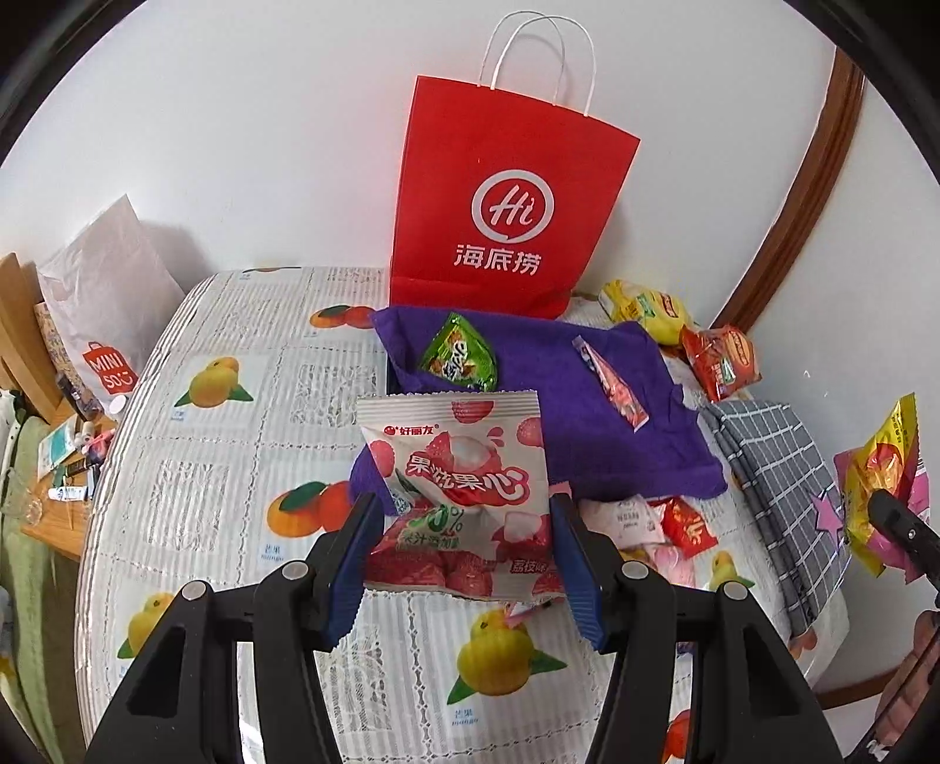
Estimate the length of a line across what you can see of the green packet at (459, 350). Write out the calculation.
Actual size ≈ 6.4 cm
Edges: (434, 338), (496, 369)
Size in the image = √((496 - 434)² + (369 - 338)²) = 69 px
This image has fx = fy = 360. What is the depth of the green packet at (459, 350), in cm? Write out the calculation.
Distance = focal length · actual size / size in the image = 360 · 6.4 / 69 = 33.4 cm
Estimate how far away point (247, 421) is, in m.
0.28
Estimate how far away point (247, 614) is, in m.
0.06
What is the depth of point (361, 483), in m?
0.25
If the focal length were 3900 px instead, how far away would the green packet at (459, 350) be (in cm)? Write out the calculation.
Distance = focal length · actual size / size in the image = 3900 · 6.4 / 69 = 361.7 cm
